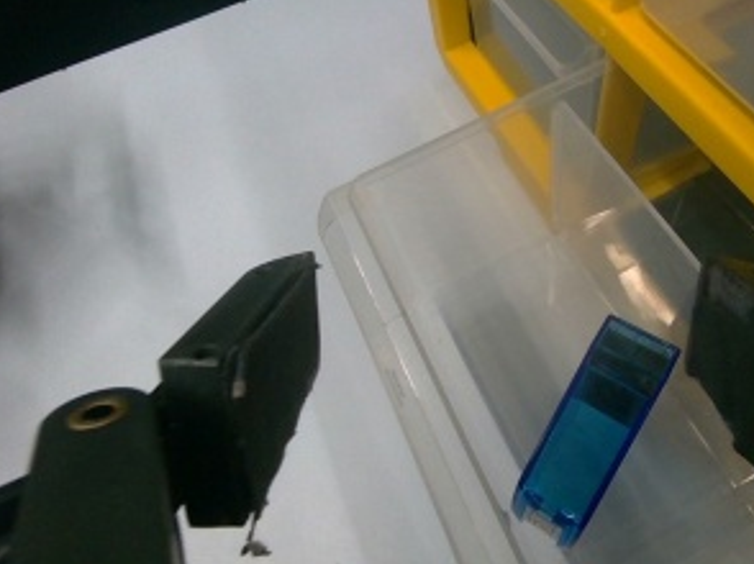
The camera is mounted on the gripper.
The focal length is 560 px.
How much is the width of the blue box at 596,426, in m? Round it.
Best guess: 0.02 m.
Roughly how long would you say the blue box at 596,426 is, in m? Round it.
0.06 m, roughly.
Estimate depth: the blue box at 596,426. In m, please. Round it.
The depth is 0.14 m.
